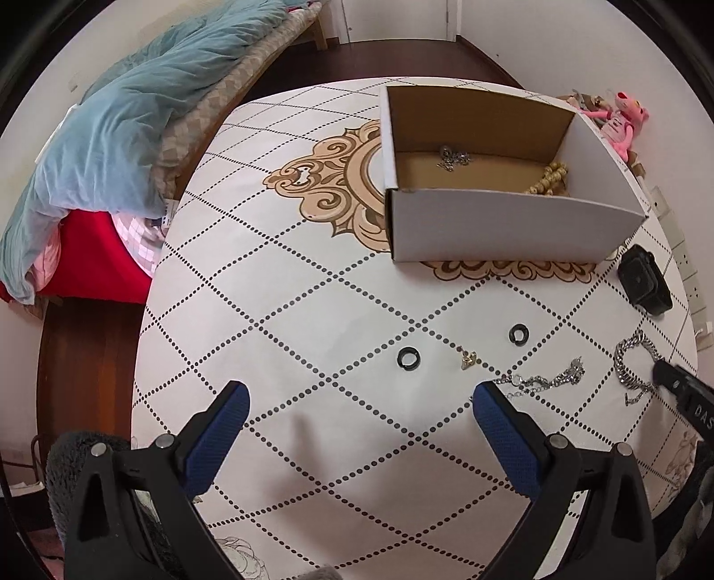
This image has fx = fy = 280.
estimated depth of the spot at pixel (326, 455) = 14.1cm
the spot at pixel (460, 112) → the spot at pixel (349, 500) length = 28.5cm
point-to-point distance the spot at pixel (371, 188)–the spot at pixel (523, 381) = 17.9cm
the spot at pixel (460, 112) range from camera = 16.9cm
range to the spot at pixel (523, 381) = 14.1cm
greater camera distance (the spot at pixel (248, 316), the spot at pixel (349, 500)) = the spot at pixel (248, 316)
